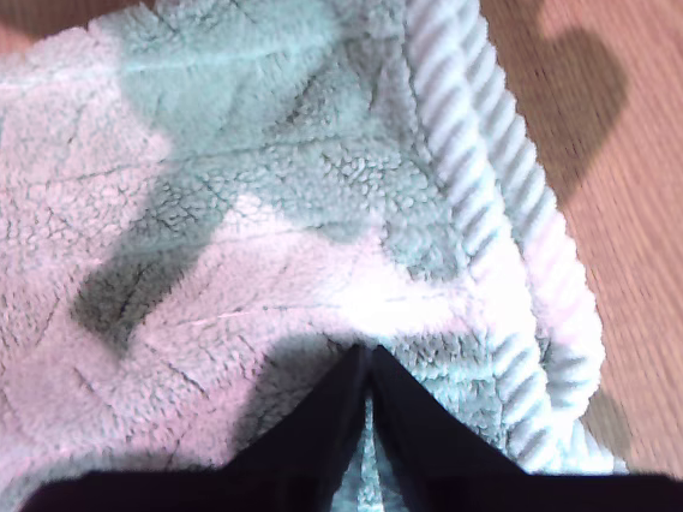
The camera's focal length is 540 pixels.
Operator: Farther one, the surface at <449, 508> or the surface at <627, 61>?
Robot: The surface at <627, 61>.
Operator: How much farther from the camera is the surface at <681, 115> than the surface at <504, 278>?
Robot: 4.1 centimetres.
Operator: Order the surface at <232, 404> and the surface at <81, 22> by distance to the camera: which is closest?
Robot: The surface at <232, 404>.
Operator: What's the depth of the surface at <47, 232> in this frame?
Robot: 12.8 centimetres.
